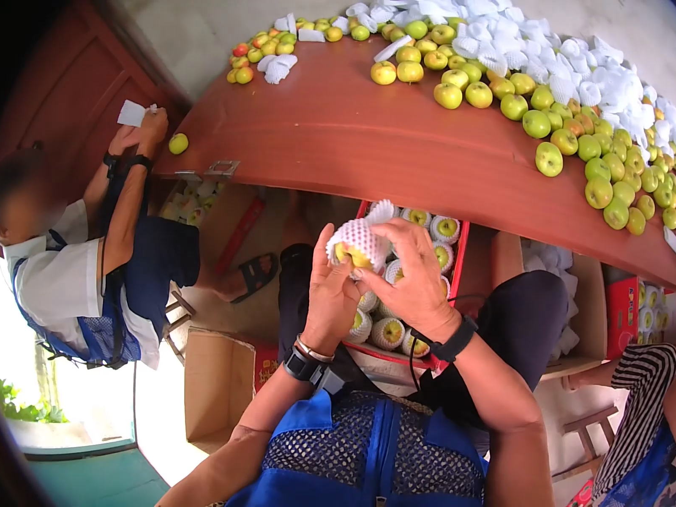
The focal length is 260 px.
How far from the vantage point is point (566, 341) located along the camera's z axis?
19.69 inches

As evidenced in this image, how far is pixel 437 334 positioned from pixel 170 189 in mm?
983

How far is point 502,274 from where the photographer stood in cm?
55.8

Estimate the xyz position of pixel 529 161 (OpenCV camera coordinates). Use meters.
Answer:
(0.378, -0.194, 0.395)

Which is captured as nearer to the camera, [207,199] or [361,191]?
[361,191]

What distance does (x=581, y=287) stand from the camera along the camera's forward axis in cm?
49.2

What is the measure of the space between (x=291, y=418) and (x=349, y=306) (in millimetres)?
162

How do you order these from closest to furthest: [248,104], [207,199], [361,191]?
[361,191] → [248,104] → [207,199]

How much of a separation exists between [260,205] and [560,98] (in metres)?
1.029

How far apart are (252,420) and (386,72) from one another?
0.730 metres

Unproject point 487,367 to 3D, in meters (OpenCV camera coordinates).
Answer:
(0.168, 0.131, 0.241)

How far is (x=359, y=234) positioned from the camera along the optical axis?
1.013ft

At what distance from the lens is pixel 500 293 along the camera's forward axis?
1.080ft

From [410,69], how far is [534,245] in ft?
2.003

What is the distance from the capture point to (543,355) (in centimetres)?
25.0

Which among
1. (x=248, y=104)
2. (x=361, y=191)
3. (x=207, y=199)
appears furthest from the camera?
(x=207, y=199)

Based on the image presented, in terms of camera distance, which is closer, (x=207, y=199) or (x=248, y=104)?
(x=248, y=104)

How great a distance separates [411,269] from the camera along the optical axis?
0.251 meters

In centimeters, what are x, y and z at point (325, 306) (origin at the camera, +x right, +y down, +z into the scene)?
(-1.5, 6.0, 29.7)

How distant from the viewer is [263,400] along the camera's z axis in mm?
300

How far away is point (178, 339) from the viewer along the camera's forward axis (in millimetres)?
929

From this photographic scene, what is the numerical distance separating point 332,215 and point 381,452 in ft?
2.636
